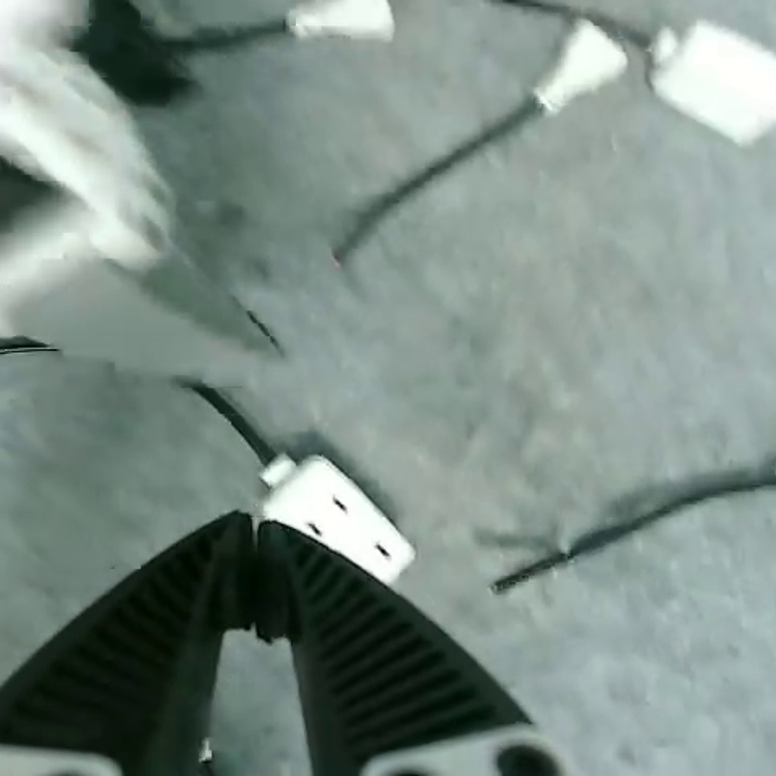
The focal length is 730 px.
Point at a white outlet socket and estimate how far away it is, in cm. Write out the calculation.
Location: (337, 519)
Endpoints: (264, 471), (415, 552)
Size in pixels = sqrt((415 - 264)^2 + (552 - 471)^2) = 171 px
Actual size ≈ 5.9 cm
Depth = focal length * actual size / size in pixels = 730 * 5.9 / 171 = 25.2 cm
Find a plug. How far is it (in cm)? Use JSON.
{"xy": [582, 62], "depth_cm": 29.5}
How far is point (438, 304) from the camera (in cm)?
28.1
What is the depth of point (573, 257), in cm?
29.2
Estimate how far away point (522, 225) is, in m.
0.292
